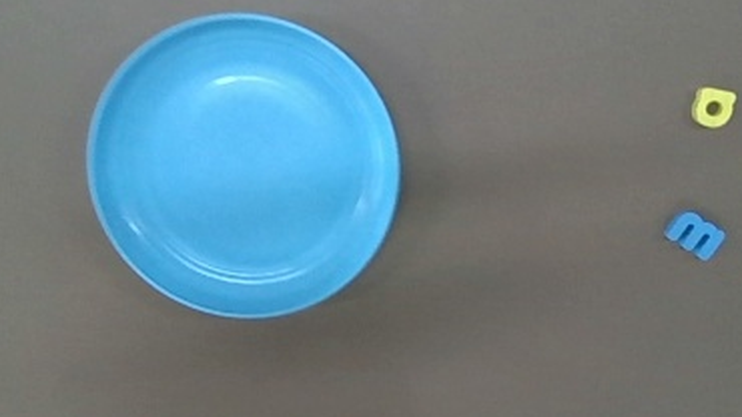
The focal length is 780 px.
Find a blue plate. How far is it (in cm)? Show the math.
Position in the image: (245, 165)
Edges: (87, 166), (400, 166)
Size in the image = 400 - 87 = 313 px
Physical size ~ 19.8 cm
Depth = focal length * physical size / size in the image = 780 * 19.8 / 313 = 49.3 cm
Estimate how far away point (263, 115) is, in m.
0.51
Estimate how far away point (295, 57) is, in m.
0.49
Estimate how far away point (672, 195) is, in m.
0.53
